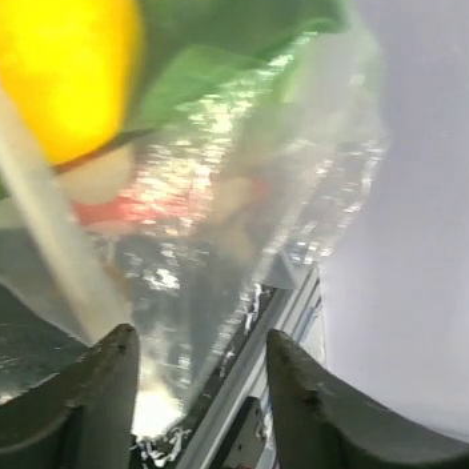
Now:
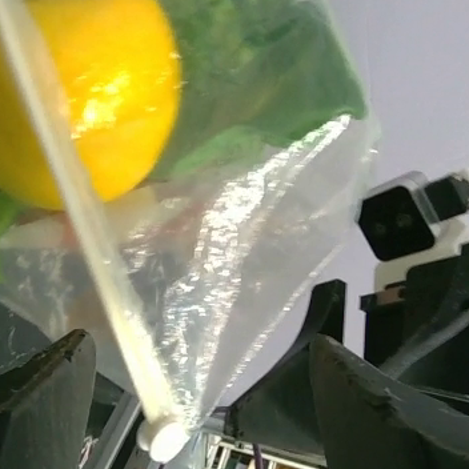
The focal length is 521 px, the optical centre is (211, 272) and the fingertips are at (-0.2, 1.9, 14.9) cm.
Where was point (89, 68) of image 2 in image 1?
out of view
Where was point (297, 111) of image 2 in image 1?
[262, 30]
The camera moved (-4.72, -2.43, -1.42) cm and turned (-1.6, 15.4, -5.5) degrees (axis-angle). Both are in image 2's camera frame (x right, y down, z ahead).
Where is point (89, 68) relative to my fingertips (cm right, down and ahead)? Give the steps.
Match in image 1: out of view, so can't triangulate
Depth by eye ≈ 13.3 cm
Right of the camera = (x - centre x) × depth / focal length = (89 - 211) × 13.3 / 521 = -3.1 cm
Down from the camera = (y - centre y) × depth / focal length = (68 - 272) × 13.3 / 521 = -5.2 cm
Offset = (right, down, depth) - fingertips = (-3.1, -5.2, 13.3) - (-0.2, 1.9, 14.9) = (-2.9, -7.1, -1.6) cm
Is that point where the fingertips would close? no
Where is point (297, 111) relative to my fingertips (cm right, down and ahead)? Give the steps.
Match in image 1: (262, 30)
Lens distortion: small
With the camera's turn undone = (262, 30) rotated by (1.6, -15.4, 5.5) degrees = (145, 10)
Disparity in x = 145 - 297 = -152 px
Pixels from centre = 145 - 211 = -66 px
Depth = (focal length × move right - pixels from centre × move ahead) / disparity = (521 × (-4.72) - (-66) × (-1.42)) / (-152) = (-2459.12 - 93.72) / (-152) = -2552.84 / (-152) = 16.8 cm
Right of the camera = (x - centre x) × depth / focal length = (297 - 211) × 16.8 / 521 = 2.8 cm
Down from the camera = (y - centre y) × depth / focal length = (111 - 272) × 16.8 / 521 = -5.2 cm
Offset = (right, down, depth) - fingertips = (2.8, -5.2, 16.8) - (-0.2, 1.9, 14.9) = (3.0, -7.1, 1.9) cm
Is that point where the fingertips would close? no
